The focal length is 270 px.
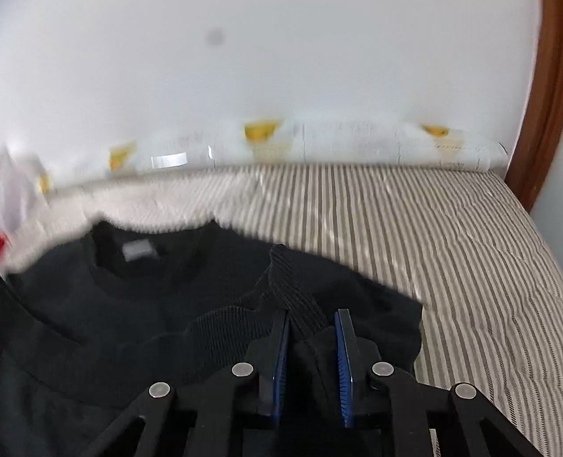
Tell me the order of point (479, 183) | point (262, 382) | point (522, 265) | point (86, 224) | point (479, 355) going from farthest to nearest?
point (86, 224) > point (479, 183) > point (522, 265) > point (479, 355) > point (262, 382)

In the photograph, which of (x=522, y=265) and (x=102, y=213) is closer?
(x=522, y=265)

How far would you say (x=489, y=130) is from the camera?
0.327 m

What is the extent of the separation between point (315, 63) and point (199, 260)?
0.288 metres

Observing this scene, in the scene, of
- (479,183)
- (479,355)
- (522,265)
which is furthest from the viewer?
(479,183)

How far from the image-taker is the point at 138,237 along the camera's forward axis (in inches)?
10.77

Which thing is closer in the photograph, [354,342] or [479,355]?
[354,342]

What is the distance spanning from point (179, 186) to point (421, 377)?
14.02 inches

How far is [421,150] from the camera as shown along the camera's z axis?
1.041 feet

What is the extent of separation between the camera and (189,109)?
1.229 ft

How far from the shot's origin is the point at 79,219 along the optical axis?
0.356 metres

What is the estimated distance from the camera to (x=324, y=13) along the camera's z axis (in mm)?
272

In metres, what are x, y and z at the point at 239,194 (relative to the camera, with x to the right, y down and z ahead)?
(-0.050, -0.041, 0.325)

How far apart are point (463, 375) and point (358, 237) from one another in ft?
0.509

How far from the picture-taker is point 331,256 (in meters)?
0.236

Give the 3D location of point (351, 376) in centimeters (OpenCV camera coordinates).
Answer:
(2.1, 4.6, 7.4)

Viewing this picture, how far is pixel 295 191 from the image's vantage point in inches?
12.49

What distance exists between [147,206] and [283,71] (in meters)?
0.257

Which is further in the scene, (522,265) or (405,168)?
(405,168)

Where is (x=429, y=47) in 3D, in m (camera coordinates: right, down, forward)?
(0.193, -0.257, 0.274)

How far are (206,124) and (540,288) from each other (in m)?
0.474

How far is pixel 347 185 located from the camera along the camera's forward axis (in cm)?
31.4

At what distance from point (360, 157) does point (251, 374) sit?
315 millimetres
